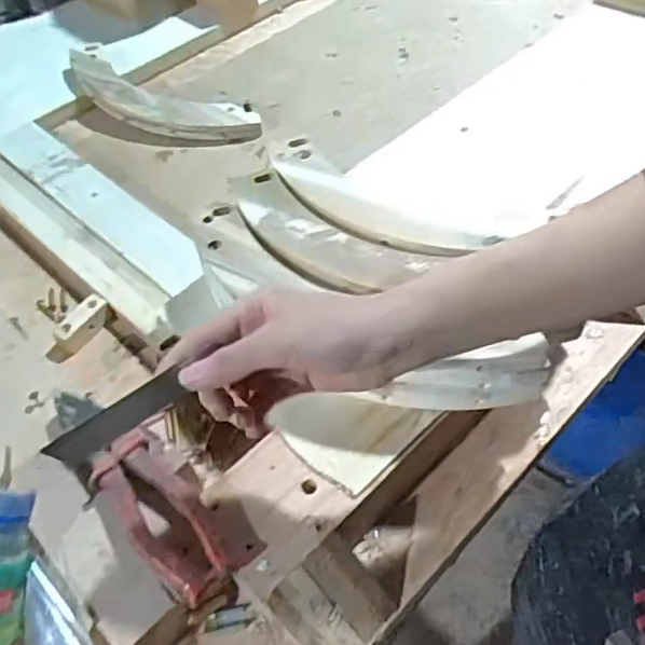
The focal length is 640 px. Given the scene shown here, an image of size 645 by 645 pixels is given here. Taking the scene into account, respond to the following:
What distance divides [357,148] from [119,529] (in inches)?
18.64

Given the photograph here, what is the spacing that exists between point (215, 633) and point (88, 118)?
24.80 inches

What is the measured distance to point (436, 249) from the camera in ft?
1.52

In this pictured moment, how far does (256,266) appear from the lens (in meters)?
0.47

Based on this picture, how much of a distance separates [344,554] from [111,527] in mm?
152

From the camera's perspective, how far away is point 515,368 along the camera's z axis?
40.7 centimetres

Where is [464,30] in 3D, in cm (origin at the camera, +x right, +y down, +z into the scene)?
(19.0, -39.1, 86.4)

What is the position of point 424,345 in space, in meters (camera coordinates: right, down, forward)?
(0.052, 0.012, 0.330)

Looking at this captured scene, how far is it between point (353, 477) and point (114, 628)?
16.9 centimetres

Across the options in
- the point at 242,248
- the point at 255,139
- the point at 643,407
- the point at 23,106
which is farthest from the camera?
the point at 643,407

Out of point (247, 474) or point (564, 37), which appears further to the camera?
point (564, 37)

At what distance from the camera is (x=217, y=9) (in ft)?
2.91

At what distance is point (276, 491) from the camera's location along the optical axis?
424 mm

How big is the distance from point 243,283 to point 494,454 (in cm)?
22.3

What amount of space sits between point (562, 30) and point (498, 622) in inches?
38.22

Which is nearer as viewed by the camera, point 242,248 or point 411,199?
point 242,248

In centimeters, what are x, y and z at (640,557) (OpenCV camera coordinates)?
(17.4, 12.8, 35.3)

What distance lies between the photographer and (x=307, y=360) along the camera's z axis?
12.66 inches

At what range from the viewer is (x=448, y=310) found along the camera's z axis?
322mm

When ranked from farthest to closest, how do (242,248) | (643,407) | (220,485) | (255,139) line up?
(643,407), (255,139), (242,248), (220,485)

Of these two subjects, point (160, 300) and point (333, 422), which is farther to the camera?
point (160, 300)

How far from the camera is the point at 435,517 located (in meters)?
0.45

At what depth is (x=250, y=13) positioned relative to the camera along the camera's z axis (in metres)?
0.92
